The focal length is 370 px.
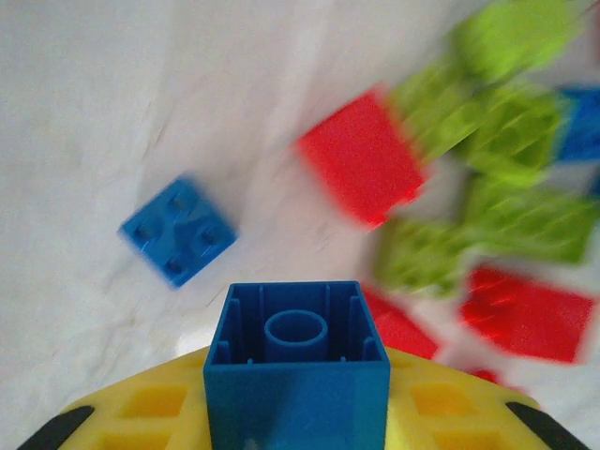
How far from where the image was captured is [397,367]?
3.01 inches

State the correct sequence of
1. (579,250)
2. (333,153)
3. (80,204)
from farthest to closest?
(579,250) > (80,204) > (333,153)

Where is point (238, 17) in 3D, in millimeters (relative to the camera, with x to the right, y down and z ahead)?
(-22, -82, 144)

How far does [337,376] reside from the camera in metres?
0.064

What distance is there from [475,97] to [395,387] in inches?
5.07

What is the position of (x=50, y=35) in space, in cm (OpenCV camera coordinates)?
(-9.1, -7.1, 13.6)

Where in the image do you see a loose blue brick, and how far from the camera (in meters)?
[178, 230], 0.133 meters

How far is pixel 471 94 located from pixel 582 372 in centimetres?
16.2

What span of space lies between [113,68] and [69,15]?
2.3 cm

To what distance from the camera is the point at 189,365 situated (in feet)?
0.257

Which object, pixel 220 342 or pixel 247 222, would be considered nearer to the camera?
pixel 220 342

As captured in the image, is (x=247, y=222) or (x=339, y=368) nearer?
(x=339, y=368)

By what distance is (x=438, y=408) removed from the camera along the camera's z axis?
7.0 centimetres

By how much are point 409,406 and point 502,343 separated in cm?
11.3

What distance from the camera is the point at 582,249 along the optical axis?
16.8cm

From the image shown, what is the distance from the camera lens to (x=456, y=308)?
178 mm

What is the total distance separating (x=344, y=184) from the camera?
12.9 centimetres

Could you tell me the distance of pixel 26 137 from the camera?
140mm
